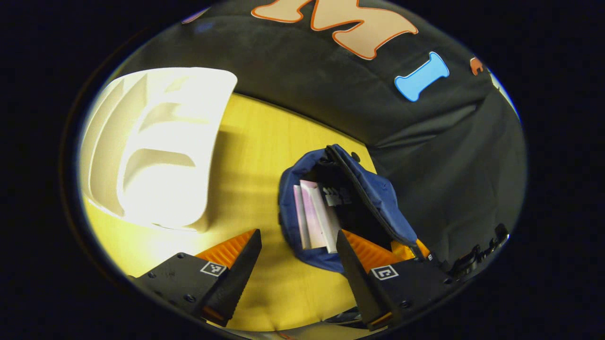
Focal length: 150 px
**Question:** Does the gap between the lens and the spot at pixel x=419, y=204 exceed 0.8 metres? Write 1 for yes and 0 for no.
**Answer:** 0

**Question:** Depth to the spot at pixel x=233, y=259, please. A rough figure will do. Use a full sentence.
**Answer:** The depth of the spot at pixel x=233, y=259 is 0.09 metres.

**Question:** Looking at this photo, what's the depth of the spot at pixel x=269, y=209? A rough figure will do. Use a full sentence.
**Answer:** The z-distance from the camera to the spot at pixel x=269, y=209 is 0.31 metres.

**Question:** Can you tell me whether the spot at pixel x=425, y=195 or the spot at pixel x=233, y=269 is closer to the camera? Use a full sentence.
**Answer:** The spot at pixel x=425, y=195 and the spot at pixel x=233, y=269 differ in depth, and the closer of them is the spot at pixel x=233, y=269.

